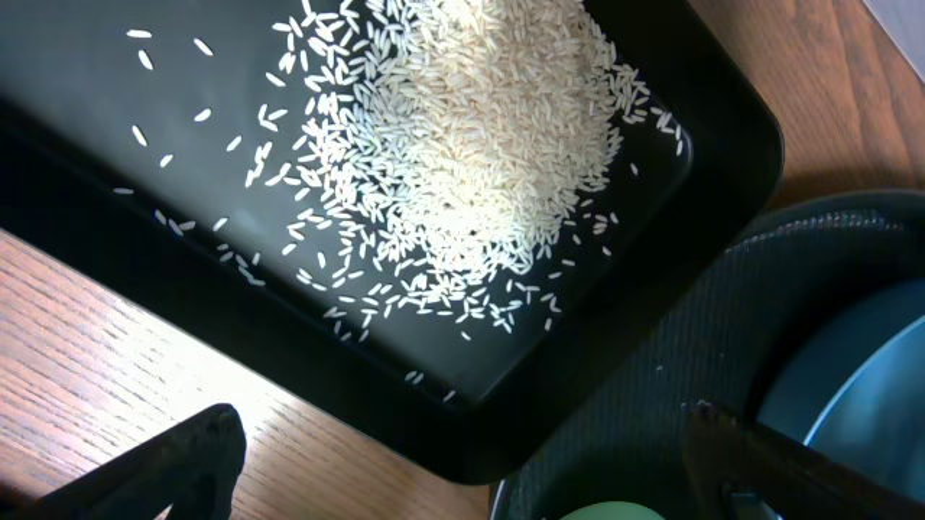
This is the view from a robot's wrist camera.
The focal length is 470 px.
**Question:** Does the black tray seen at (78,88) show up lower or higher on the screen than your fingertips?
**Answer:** In the image, the black tray seen at (78,88) appears higher than the fingertips.

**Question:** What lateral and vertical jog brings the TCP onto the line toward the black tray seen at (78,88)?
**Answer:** 131 millimeters to the left and 55 millimeters up, roughly.

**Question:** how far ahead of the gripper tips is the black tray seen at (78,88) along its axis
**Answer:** Approx. 96 millimeters.

